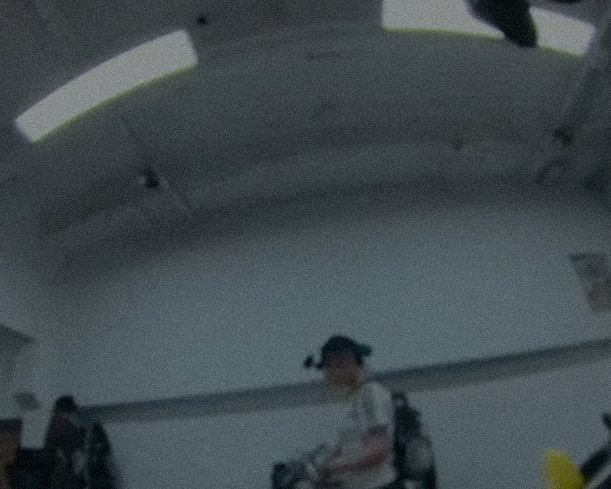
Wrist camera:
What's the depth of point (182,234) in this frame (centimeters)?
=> 285
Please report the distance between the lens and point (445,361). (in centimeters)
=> 175
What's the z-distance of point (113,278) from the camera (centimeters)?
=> 276
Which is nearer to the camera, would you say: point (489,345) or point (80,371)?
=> point (489,345)
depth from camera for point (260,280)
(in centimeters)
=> 239
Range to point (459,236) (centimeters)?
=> 230
